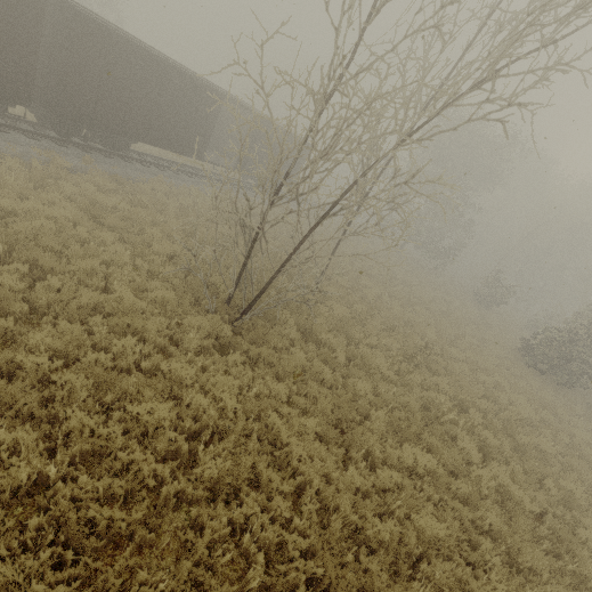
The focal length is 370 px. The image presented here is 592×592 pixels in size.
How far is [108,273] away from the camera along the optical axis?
28.6 feet

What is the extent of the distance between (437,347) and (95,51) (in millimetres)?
17563

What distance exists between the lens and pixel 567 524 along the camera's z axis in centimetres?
830

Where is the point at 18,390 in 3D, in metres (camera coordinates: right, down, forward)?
(-3.75, 1.29, 4.99)

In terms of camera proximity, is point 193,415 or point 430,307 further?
point 430,307

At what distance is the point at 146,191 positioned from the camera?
16244mm

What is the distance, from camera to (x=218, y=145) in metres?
26.3

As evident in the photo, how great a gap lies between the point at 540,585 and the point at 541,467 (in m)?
4.28

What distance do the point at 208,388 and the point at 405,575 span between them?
4369 mm

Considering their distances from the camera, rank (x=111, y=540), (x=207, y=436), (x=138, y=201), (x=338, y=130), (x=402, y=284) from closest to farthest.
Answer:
(x=111, y=540)
(x=207, y=436)
(x=338, y=130)
(x=138, y=201)
(x=402, y=284)

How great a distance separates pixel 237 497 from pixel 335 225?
3046 cm

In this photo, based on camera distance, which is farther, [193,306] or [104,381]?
[193,306]

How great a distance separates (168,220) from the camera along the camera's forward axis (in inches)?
560

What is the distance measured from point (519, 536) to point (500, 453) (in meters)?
2.82

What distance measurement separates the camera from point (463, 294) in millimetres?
30098

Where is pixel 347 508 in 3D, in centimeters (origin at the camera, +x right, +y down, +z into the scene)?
(83, 341, 568)

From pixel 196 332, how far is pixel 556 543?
9.14 m

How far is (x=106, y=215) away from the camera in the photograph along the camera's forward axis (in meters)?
12.4

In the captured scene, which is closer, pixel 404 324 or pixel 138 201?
pixel 138 201

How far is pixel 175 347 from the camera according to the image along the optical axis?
774cm

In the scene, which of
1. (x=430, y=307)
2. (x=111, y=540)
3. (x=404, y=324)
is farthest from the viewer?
(x=430, y=307)

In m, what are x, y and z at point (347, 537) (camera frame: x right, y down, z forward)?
(0.83, 3.88, 5.65)

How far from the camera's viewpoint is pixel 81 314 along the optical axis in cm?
727
